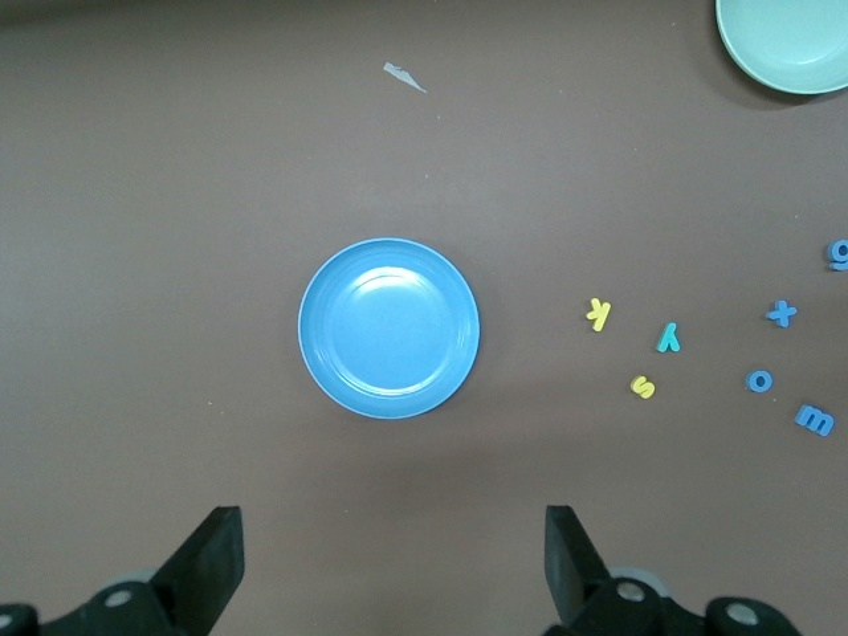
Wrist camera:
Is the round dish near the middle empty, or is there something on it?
It's empty.
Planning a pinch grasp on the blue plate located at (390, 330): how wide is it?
roughly 7.8 in
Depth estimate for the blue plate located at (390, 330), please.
roughly 22.6 in
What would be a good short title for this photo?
Blue Plate and Scattered Letters
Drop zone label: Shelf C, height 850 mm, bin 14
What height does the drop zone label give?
The label gives a height of 850 mm.
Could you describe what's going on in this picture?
A blue plate sits on a plain grayish-brown surface, with a scattering of small yellow, teal and blue letter-like pieces to its right. Part of a pale mint-colored dish shows in the top right corner, and a small whitish scrap lies near the top. Two dark gripper parts reach in from the bottom edge.
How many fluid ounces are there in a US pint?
16 fluid ounces
